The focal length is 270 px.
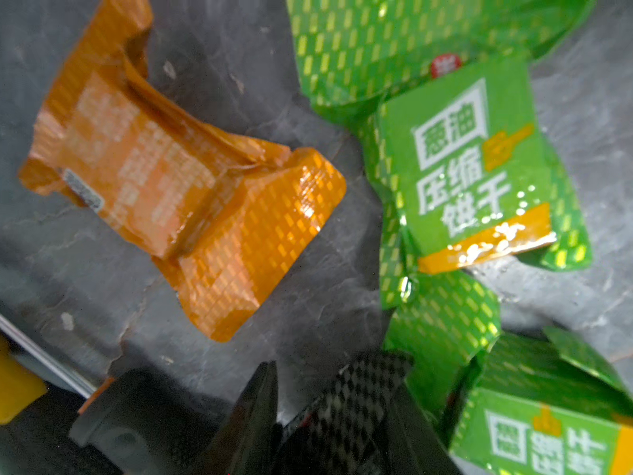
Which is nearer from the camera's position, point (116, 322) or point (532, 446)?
point (532, 446)

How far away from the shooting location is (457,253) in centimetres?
6.3

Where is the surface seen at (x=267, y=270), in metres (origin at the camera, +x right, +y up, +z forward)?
(-0.014, -0.009, 0.077)

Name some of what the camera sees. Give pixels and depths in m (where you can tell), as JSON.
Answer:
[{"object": "black cookie", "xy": [354, 411]}, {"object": "grey floor", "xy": [325, 287], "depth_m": 0.093}, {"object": "orange cookie", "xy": [185, 197], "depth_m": 0.071}]

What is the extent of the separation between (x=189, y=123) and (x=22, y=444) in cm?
12.8

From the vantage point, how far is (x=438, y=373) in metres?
0.08

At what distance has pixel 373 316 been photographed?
9.3 centimetres

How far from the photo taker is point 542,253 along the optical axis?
65 millimetres

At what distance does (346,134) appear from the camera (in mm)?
78

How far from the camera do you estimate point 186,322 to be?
0.11m

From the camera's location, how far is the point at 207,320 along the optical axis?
0.269ft

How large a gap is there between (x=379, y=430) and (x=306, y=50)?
99 millimetres

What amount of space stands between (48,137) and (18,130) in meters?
0.04

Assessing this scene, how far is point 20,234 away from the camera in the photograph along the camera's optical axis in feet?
0.35

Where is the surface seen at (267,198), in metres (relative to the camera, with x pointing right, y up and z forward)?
(-0.013, 0.010, 0.071)

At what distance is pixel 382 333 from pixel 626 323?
2.92 inches
